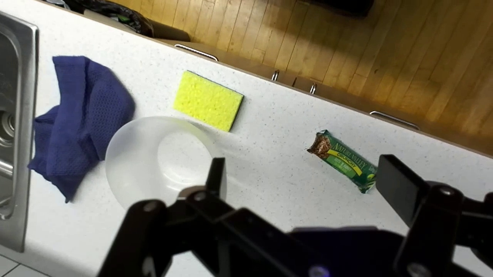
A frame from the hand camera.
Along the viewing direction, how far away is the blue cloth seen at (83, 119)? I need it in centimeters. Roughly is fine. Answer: 51 cm or so.
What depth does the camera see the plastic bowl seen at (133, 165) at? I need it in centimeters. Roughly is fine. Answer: It's about 53 cm away.
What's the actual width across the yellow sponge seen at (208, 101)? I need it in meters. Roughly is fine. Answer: 0.07 m, roughly.
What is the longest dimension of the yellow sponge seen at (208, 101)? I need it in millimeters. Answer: Roughly 113 mm at its longest.
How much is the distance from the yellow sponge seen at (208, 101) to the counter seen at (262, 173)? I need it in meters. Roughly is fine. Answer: Roughly 0.16 m.
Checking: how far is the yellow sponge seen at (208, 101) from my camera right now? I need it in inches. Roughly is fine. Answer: I'd say 19 in.
